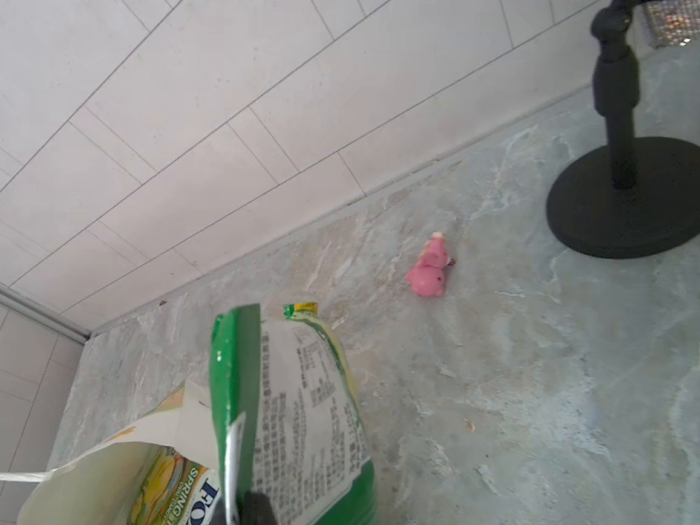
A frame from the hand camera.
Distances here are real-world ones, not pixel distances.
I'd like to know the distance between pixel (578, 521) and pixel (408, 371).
~165 mm.
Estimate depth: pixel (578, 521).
~334 mm.
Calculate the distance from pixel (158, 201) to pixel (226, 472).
~602 mm.
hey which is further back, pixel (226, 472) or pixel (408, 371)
Pixel (408, 371).
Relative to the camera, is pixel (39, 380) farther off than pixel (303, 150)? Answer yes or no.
Yes.
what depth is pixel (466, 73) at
~523 mm.
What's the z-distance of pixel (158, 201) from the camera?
~600 mm.
